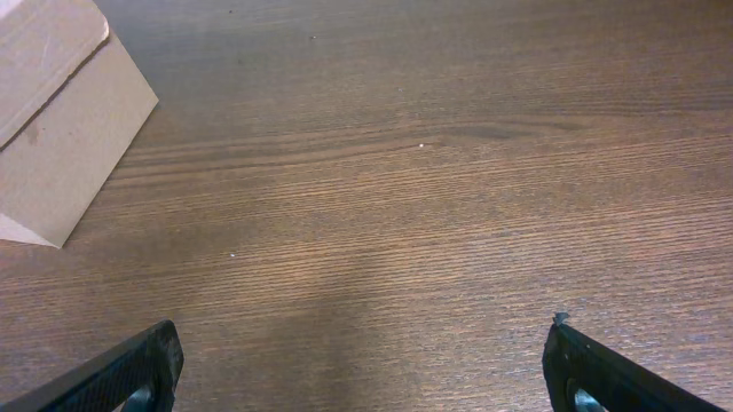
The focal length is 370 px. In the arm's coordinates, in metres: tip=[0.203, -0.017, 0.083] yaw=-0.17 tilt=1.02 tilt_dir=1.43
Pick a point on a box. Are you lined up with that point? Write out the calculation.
Box: pixel (64, 148)
Spot straight below the gripper: (374, 392)
Offset right in the picture ≈ -0.184 m
Offset up in the picture ≈ 0.127 m
Picture right, in the arm's axes = (cos(yaw), sin(yaw)) = (cos(-0.17), sin(-0.17)) = (0.986, -0.169)
Picture up, in the arm's axes = (-sin(yaw), cos(yaw)) = (0.169, 0.986)
Move = offset right · picture right + offset up · picture up = -0.184 · (0.986, -0.169) + 0.127 · (0.169, 0.986) = (-0.160, 0.156) m
Goal = tip + move = (0.203, -0.017) + (-0.160, 0.156) = (0.043, 0.139) m
Length of the move = √((-0.160)² + 0.156²) = 0.223 m
Lined up (within 0.02 m)? 0.223 ≥ 0.02, so no
